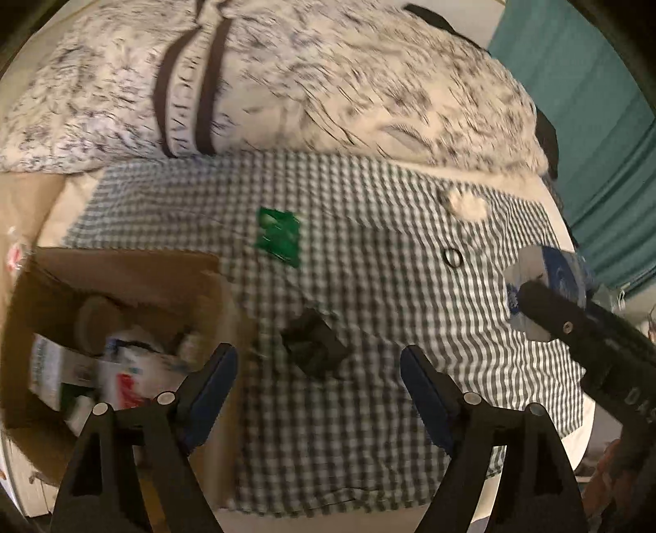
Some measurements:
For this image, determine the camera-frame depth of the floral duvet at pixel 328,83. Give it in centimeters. 32.9
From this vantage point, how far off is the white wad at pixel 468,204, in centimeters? 36.6
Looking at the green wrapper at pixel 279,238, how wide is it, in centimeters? 5.8
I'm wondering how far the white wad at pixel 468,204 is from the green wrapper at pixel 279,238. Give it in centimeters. 32.2
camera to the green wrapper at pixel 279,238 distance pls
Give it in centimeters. 33.2
